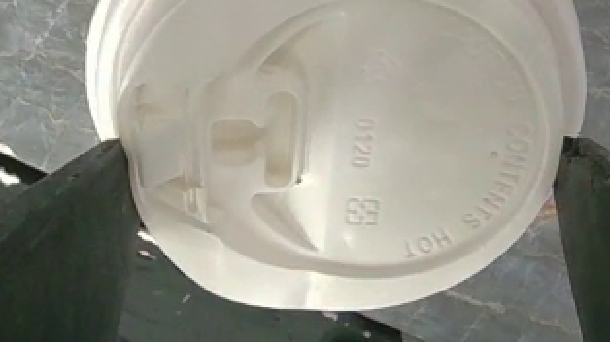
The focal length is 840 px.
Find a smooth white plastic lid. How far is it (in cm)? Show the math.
Pixel: (338, 78)
Endpoints: (88, 84), (585, 84)
Size in the image = 585 − 88 = 497 px
Physical size ≈ 8.6 cm
Depth = focal length × physical size / size in the image = 840 × 8.6 / 497 = 14.5 cm
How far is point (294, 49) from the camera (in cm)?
13.4
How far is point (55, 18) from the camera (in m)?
0.272
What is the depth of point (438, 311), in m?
0.347
